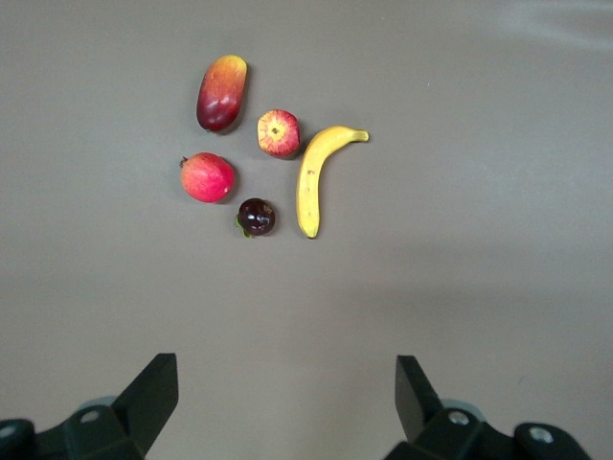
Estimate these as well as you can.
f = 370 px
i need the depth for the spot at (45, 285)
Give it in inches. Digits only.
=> 25.6
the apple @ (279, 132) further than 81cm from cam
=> no
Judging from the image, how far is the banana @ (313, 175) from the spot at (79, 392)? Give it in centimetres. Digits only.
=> 57.7
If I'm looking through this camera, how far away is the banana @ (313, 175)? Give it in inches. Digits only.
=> 22.9
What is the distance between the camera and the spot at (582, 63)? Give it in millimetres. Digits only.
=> 587
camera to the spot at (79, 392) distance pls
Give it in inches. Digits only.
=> 26.4
